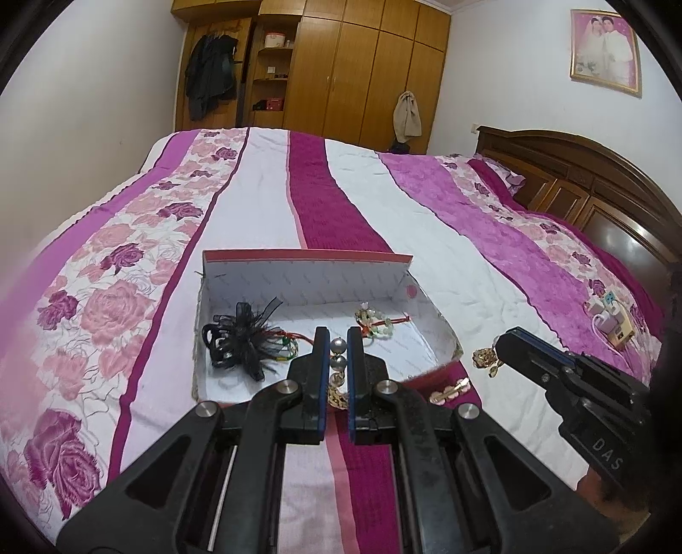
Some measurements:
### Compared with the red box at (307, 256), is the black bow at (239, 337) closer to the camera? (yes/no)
Yes.

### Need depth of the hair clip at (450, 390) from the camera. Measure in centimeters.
25.2 centimeters, roughly.

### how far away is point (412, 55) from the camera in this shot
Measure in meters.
Looks like 1.913 meters.

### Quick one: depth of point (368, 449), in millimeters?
It's about 193 millimeters away.

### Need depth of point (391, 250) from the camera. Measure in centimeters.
52.0 centimeters or so.

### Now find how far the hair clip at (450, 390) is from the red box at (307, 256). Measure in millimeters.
My estimate is 226 millimeters.

